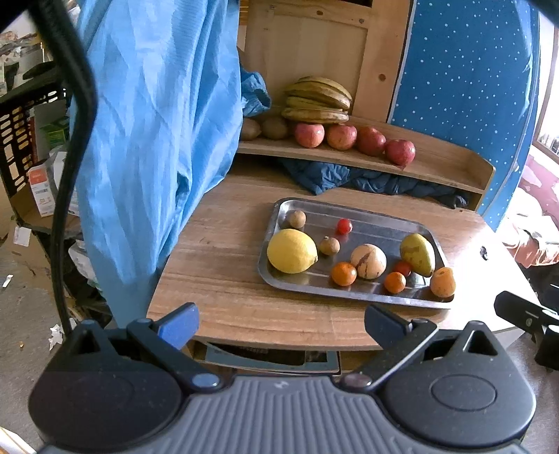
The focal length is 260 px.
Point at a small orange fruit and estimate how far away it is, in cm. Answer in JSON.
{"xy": [344, 273], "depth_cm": 32.4}
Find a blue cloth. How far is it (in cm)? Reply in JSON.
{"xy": [164, 60], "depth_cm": 23.9}
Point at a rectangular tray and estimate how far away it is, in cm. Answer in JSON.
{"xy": [383, 231], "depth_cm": 44.1}
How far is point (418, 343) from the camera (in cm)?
7.5
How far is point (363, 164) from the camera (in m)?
0.506
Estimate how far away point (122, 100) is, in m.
0.224
